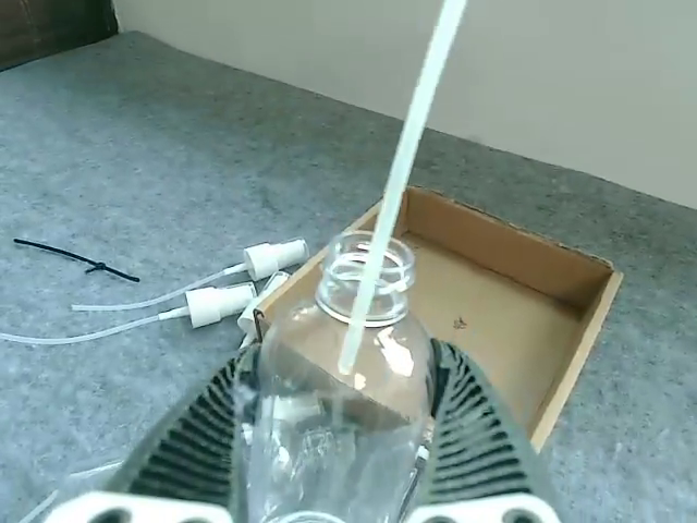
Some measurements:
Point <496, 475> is 16 centimeters above the tabletop.
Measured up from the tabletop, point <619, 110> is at 6 centimeters.
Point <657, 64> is 10 centimeters above the tabletop.
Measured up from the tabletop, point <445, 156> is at 0 centimeters.
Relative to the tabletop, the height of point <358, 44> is 6 centimeters.
